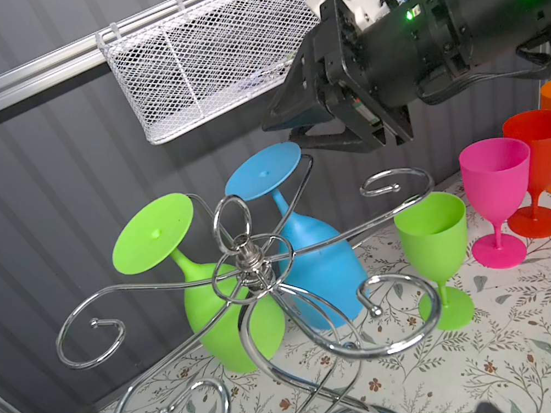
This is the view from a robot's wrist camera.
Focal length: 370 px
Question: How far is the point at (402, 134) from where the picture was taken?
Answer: I'd say 28.5 centimetres.

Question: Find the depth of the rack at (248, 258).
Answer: The depth is 23.7 centimetres.

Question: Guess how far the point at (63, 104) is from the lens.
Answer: Roughly 49.3 centimetres from the viewpoint.

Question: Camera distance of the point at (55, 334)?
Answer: Somewhere near 60.2 centimetres.

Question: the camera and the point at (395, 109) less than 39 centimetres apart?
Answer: Yep.

